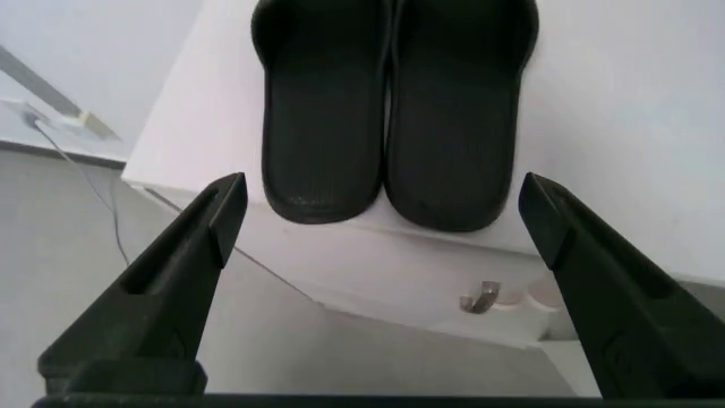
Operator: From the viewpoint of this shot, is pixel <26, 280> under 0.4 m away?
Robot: no
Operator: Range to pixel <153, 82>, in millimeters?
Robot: 415 mm
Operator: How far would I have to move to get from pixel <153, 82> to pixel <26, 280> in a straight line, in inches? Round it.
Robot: 37 in
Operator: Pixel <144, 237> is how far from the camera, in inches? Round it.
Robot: 36 in
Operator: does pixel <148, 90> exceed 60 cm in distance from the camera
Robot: no
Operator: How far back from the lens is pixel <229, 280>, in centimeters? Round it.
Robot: 93 cm
